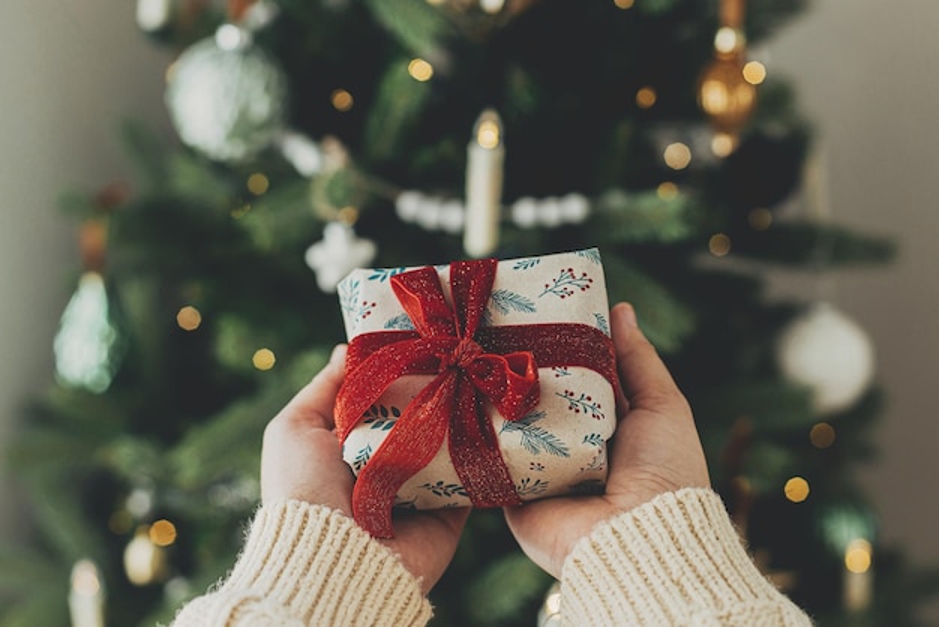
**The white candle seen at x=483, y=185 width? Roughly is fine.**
0.02 m

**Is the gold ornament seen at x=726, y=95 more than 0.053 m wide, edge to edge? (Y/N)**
N

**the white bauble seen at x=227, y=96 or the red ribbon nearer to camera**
the red ribbon

